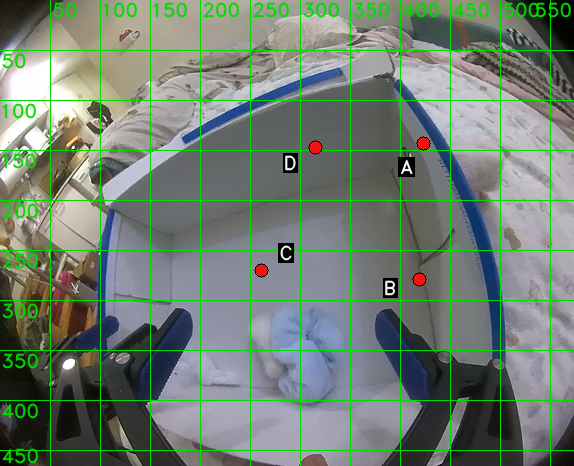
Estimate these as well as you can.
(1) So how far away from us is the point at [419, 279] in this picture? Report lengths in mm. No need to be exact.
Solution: 180 mm
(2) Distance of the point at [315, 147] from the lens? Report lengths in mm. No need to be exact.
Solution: 184 mm
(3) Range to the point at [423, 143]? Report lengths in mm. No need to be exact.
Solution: 107 mm
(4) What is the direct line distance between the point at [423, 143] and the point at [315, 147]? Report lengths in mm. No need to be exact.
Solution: 100 mm
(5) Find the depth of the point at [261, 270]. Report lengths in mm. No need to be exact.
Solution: 245 mm
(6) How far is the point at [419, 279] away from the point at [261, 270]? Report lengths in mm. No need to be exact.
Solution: 167 mm
